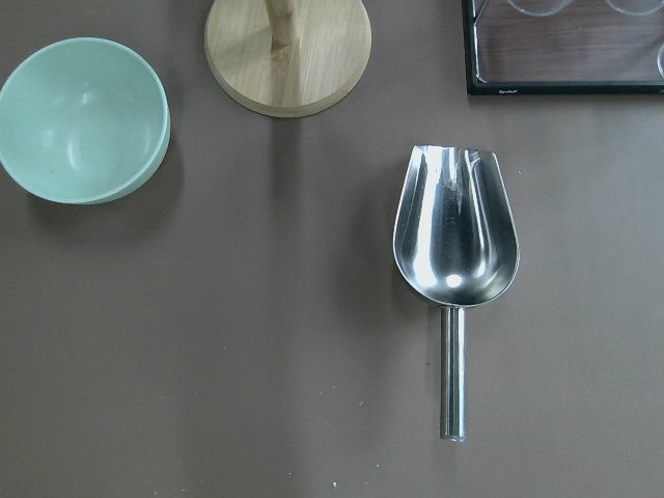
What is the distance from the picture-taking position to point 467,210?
394mm

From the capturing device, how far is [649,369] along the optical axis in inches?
15.60

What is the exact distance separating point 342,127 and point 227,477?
309 millimetres

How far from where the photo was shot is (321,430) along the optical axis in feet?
1.272

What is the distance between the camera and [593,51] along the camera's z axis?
1.424 ft

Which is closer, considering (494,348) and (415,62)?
(494,348)

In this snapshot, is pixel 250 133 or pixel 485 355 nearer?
pixel 485 355

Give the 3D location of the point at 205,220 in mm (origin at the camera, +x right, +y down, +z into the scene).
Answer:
(-110, -23, 414)

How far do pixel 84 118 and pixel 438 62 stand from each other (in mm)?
317

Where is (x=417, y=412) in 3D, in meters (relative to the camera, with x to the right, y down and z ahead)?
(0.069, 0.134, 0.390)

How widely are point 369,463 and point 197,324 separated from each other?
180 millimetres

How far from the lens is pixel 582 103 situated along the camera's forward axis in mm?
433

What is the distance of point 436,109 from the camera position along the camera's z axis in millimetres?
431

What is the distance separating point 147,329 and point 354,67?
288 mm

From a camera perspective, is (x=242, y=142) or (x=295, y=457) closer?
(x=295, y=457)

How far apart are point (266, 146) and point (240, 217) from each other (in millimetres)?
67

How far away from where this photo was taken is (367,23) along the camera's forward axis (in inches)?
17.15

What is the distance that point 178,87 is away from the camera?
0.432m

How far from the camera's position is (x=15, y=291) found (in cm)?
40.3

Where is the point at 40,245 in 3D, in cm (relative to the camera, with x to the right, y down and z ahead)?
(-25.0, -0.2, 40.9)

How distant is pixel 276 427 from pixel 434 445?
0.420 ft
